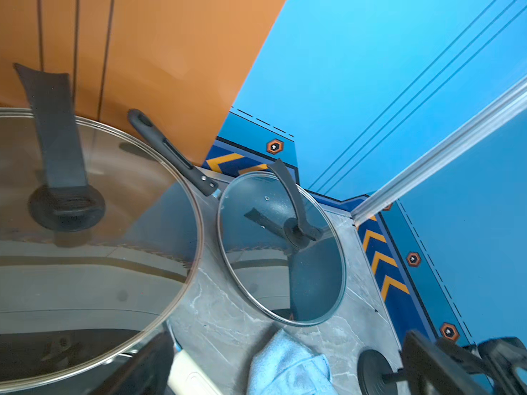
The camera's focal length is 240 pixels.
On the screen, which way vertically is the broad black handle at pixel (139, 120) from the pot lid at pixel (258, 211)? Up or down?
up
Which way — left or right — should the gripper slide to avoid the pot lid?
right
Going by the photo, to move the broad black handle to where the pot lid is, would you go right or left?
right
